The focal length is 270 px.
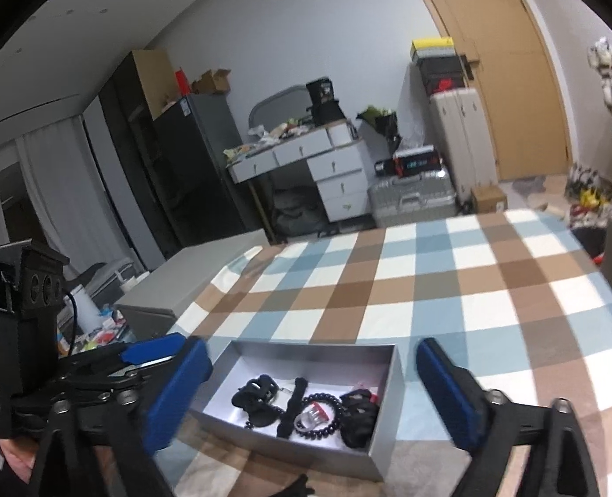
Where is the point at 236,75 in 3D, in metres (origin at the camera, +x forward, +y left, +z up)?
(1.988, 0.619, 1.543)

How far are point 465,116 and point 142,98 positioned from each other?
8.557 ft

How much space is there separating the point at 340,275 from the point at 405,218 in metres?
1.076

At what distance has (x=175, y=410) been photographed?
74mm

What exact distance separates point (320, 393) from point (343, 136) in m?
1.624

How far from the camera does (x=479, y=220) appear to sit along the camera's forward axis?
441 millimetres

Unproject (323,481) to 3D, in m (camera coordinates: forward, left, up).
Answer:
(0.155, -0.013, -0.186)

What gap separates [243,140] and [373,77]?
124.2 cm

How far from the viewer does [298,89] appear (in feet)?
6.056

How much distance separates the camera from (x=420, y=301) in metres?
0.320

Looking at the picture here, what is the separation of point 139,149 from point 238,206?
1331 millimetres

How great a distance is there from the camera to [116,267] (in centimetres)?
151.7

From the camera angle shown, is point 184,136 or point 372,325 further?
point 184,136

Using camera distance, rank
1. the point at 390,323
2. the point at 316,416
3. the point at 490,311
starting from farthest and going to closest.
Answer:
the point at 390,323
the point at 490,311
the point at 316,416

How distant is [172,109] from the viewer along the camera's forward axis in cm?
178.1

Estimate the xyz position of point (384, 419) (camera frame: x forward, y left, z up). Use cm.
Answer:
(14.6, -5.1, -11.1)

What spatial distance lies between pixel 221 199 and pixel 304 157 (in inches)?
30.76

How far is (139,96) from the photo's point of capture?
1.904 metres

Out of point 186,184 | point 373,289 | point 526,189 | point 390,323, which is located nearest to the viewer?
point 390,323

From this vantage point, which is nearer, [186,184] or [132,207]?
[186,184]

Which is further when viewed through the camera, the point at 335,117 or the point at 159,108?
the point at 159,108

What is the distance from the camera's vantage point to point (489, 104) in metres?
1.450

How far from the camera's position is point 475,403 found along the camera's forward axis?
0.058 meters
